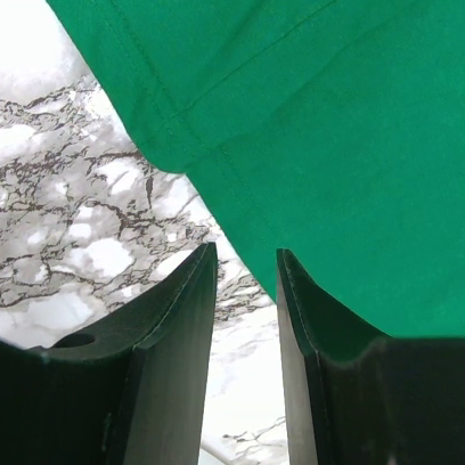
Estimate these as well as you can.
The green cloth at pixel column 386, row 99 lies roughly 3.5 inches from the fingertips.
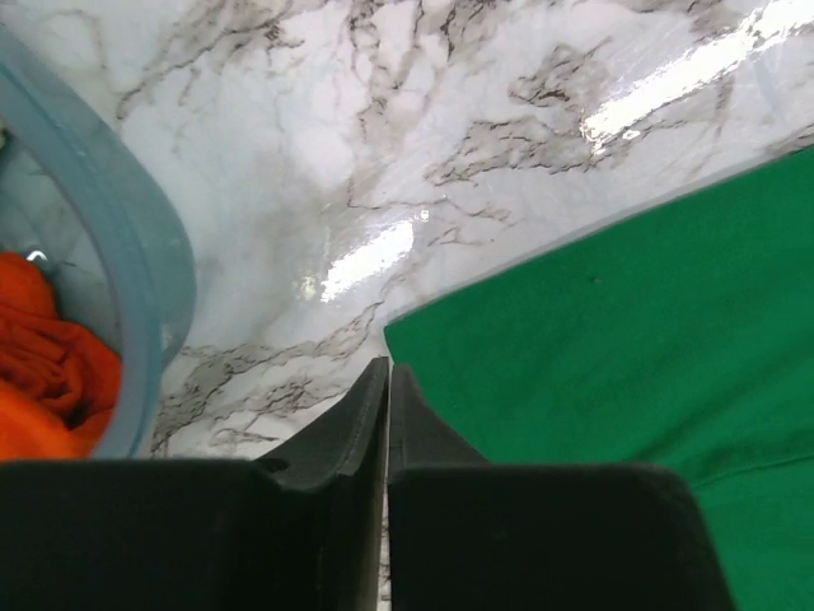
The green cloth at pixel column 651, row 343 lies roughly 4.2 inches from the fingertips.
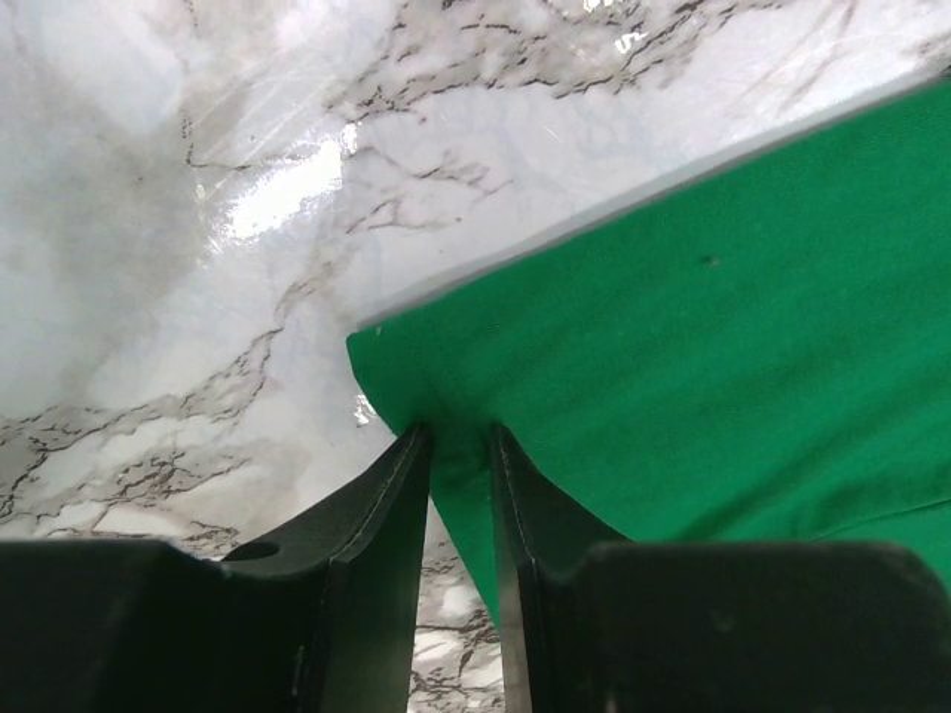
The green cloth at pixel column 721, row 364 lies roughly 2.7 inches from the fingertips.
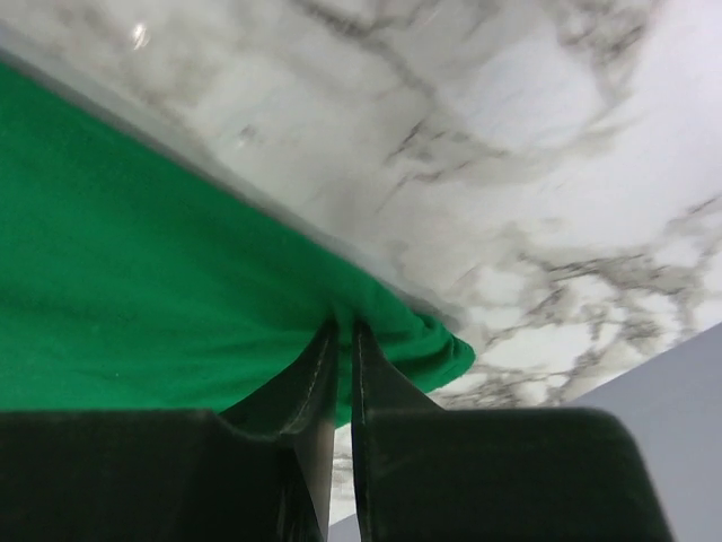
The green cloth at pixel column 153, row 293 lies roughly 2.4 inches from the fingertips.
